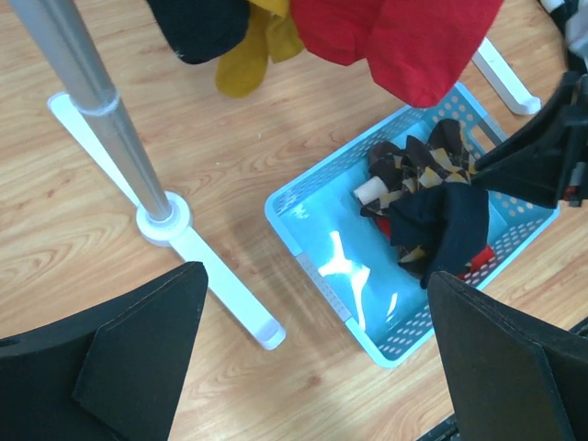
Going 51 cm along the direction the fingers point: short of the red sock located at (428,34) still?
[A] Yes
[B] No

[B]

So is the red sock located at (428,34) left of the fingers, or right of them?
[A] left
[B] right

[B]

